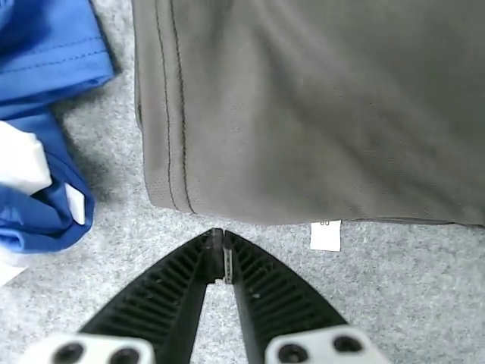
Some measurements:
The picture puts the crumpled blue shirt seen at (45, 53) at a depth of fourteen centimetres.
Between the olive shirt seen at (318, 105) and the grey table seen at (425, 304), the one that lies farther from the camera is the grey table.
